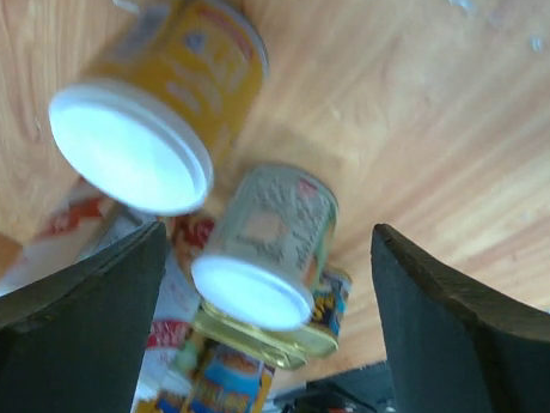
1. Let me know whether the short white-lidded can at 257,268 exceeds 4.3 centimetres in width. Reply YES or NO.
YES
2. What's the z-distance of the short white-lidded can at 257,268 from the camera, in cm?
22.9 centimetres or so.
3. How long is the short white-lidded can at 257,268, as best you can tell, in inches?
close to 3.7 inches
